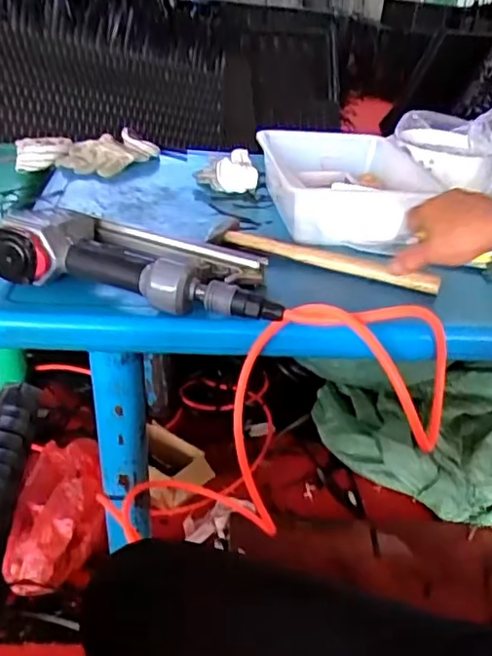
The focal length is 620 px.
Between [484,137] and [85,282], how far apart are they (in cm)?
62.5

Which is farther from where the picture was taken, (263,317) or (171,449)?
(171,449)

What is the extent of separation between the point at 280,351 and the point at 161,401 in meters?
0.640

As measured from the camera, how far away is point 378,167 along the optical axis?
1.049 m

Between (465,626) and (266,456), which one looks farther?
(266,456)

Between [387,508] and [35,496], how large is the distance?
0.594m

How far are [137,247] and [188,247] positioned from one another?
5.7 cm

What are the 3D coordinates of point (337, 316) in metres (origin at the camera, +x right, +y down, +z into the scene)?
(0.080, -0.010, 0.540)

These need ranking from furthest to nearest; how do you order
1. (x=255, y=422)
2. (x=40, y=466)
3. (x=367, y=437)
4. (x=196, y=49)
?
1. (x=196, y=49)
2. (x=255, y=422)
3. (x=367, y=437)
4. (x=40, y=466)

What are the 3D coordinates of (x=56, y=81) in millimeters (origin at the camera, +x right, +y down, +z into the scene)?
(-477, -622, 1567)

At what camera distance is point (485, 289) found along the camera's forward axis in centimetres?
72.9

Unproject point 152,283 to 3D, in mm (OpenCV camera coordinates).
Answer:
(-88, -42, 581)

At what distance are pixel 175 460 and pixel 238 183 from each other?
0.495 metres

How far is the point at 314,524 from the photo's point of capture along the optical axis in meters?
1.029

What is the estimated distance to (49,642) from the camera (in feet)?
2.632

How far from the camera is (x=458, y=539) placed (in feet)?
3.331

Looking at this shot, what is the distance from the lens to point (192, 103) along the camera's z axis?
177.0 centimetres

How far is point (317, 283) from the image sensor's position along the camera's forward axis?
0.714m

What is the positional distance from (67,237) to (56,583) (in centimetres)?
53.8

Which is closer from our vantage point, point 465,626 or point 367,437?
point 465,626

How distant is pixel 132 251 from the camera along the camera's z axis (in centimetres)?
68.4

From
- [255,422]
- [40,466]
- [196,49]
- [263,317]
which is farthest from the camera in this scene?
[196,49]

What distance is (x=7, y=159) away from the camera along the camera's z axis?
3.334 ft
